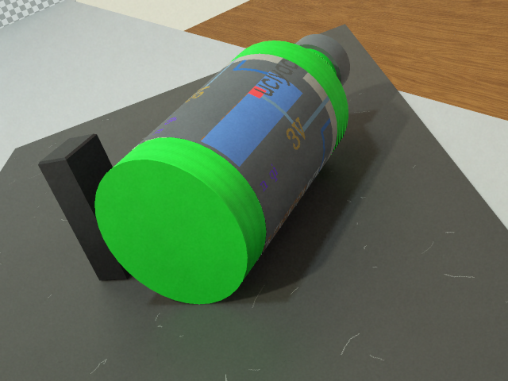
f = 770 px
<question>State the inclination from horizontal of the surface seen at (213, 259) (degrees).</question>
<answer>90°</answer>
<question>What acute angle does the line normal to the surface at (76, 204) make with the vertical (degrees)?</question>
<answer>90°</answer>
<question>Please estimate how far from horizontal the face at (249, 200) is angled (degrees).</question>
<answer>82°</answer>
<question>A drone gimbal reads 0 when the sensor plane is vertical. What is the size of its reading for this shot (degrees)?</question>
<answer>23°</answer>
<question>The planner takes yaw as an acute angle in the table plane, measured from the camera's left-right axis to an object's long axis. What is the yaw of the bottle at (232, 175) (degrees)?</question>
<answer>64°</answer>
